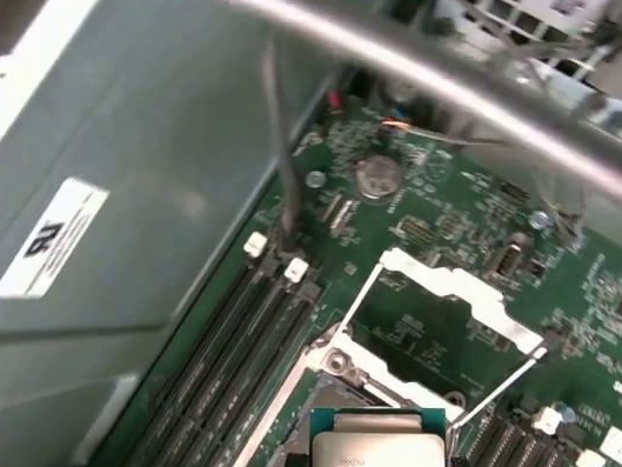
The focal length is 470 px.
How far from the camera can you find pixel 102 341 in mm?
156

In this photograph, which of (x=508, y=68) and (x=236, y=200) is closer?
(x=236, y=200)

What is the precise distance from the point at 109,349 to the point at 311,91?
0.132m

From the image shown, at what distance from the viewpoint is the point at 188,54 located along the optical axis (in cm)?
11.3

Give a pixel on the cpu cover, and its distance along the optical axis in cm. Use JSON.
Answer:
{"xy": [452, 288], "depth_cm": 15.3}

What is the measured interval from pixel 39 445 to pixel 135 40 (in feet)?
0.472

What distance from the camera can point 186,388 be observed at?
0.664 ft

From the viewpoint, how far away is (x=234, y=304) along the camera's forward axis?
0.205 m

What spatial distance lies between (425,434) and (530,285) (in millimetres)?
100

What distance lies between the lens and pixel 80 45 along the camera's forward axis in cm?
8.4

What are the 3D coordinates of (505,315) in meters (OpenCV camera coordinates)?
(0.063, 0.027, 0.149)

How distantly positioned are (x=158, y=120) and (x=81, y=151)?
2.4 centimetres

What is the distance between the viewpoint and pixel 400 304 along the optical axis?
7.96 inches

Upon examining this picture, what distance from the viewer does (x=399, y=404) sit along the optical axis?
188mm

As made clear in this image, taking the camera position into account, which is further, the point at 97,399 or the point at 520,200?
the point at 520,200

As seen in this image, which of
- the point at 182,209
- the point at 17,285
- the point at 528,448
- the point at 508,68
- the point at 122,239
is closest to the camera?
the point at 17,285

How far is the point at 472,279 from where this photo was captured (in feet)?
0.475

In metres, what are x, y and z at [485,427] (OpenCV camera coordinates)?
(0.073, 0.081, 0.188)
